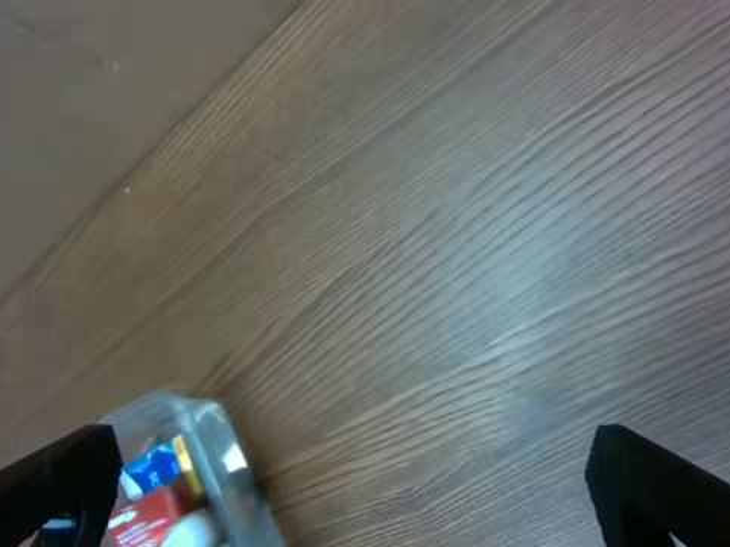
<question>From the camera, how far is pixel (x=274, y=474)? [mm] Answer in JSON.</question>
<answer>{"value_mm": 485}</answer>
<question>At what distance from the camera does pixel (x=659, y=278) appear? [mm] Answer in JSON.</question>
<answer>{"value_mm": 359}</answer>
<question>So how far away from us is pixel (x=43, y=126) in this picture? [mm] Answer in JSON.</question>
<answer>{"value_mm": 475}</answer>
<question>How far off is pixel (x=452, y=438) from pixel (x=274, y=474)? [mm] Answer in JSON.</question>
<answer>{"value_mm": 187}</answer>
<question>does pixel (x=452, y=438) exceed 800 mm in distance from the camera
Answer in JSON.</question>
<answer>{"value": false}</answer>
